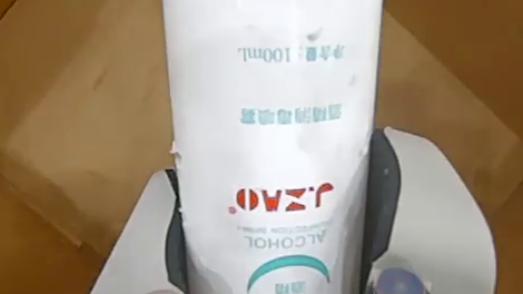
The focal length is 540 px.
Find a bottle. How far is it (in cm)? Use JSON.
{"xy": [270, 33], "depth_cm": 7.8}
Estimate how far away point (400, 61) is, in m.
0.308
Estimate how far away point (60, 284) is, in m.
0.268
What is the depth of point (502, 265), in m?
0.280
